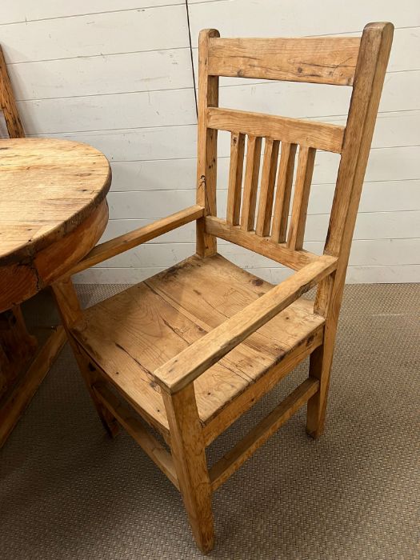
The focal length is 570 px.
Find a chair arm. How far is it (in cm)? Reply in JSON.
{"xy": [239, 327], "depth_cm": 117.9}
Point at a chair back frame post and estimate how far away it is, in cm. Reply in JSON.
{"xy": [348, 202], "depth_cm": 131.3}
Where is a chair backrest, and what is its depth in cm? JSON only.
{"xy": [286, 141], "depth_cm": 140.9}
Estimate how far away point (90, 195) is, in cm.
136.8
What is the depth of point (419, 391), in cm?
191.0
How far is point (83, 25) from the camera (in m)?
1.889
